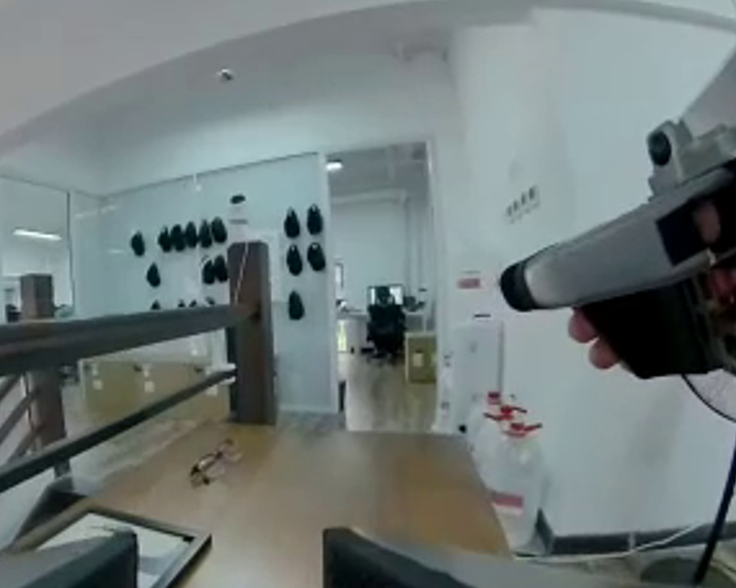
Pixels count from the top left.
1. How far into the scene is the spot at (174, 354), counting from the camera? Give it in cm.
335.1
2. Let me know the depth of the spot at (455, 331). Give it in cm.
251.5
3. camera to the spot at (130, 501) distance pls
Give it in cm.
44.3
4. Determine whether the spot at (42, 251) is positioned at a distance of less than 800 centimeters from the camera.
Yes
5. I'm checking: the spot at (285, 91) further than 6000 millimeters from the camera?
No
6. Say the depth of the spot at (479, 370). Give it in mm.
2501
